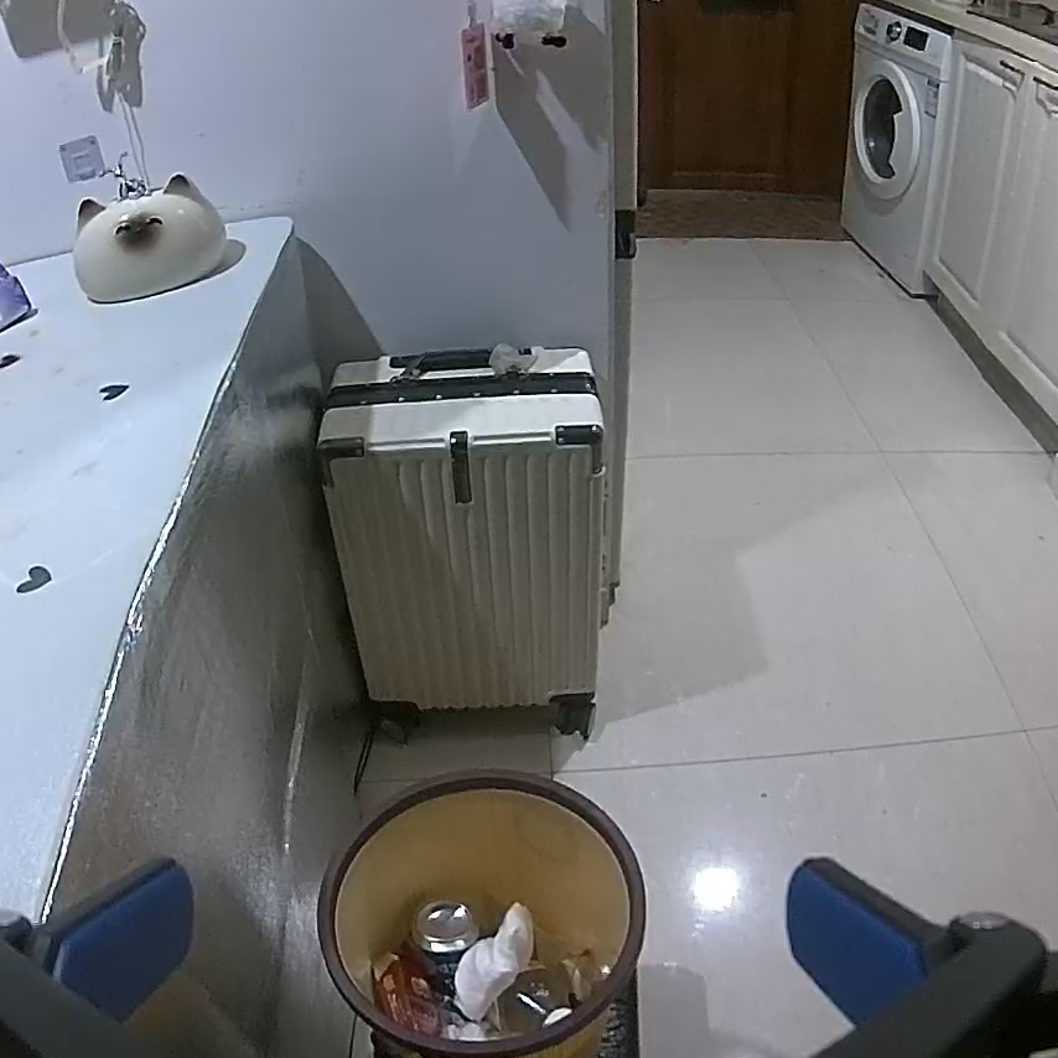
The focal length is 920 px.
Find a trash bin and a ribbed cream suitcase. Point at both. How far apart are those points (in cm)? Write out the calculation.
Trash bin: at (487, 839), depth ≈ 79.1 cm
Ribbed cream suitcase: at (460, 463), depth ≈ 106.7 cm
Offset across the image ≈ 38.1 cm
Depth offset = 106.7 - 79.1 = 27.6 cm
Straight-line distance = √(offset across the image² + depth offset²) = √(38.1² + 27.6²) = 47.0 cm
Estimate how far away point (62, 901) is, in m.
0.430
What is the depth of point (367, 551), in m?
1.166
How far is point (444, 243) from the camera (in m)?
1.095
